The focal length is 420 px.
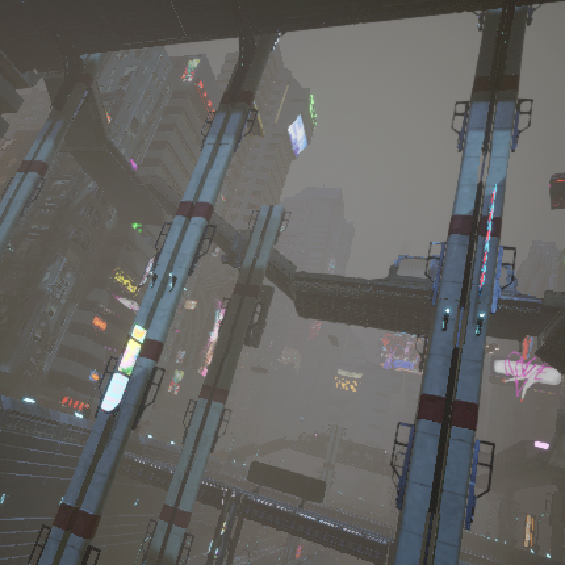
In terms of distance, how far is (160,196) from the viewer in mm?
44988

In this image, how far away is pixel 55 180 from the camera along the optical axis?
5059cm

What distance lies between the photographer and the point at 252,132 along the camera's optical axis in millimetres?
48994

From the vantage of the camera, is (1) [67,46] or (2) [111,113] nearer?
(1) [67,46]

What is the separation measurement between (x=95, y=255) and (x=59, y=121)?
793 inches

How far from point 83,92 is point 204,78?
109 feet

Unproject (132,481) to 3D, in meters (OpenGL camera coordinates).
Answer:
(-15.96, -21.10, -41.13)

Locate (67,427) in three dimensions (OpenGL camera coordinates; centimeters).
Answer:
(-1815, -1229, -3296)

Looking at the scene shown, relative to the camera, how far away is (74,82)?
3541cm

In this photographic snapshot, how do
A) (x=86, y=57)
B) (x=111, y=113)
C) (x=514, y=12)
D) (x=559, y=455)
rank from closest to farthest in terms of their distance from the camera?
(x=514, y=12) < (x=86, y=57) < (x=559, y=455) < (x=111, y=113)

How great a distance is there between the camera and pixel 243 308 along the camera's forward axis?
34.3 m

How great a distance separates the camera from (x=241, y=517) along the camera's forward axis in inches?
1375

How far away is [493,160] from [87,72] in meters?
31.7

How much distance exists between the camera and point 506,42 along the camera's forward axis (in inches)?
995

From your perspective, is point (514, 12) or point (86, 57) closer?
point (514, 12)

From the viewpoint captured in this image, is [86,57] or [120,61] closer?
[86,57]

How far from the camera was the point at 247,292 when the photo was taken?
34860mm

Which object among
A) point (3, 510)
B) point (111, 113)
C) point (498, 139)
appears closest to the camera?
point (498, 139)

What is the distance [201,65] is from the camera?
2526 inches

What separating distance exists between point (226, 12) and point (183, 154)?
1324 inches

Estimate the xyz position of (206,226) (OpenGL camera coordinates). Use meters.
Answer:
(-4.61, 3.15, -25.38)

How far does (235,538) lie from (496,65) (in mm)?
38820

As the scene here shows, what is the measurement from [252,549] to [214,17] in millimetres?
80162
